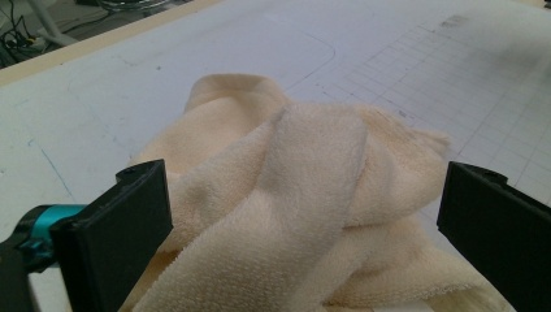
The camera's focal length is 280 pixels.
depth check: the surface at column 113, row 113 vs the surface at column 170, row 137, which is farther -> surface at column 113, row 113
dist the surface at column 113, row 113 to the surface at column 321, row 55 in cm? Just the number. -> 26.0
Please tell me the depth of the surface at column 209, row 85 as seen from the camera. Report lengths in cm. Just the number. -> 26.3
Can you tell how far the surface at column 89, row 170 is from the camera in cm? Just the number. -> 24.0
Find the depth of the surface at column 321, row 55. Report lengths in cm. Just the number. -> 37.3
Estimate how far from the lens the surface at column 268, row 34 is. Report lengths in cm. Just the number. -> 40.4
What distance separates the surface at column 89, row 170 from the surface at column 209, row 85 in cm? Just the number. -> 12.9
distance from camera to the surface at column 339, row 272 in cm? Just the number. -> 13.4
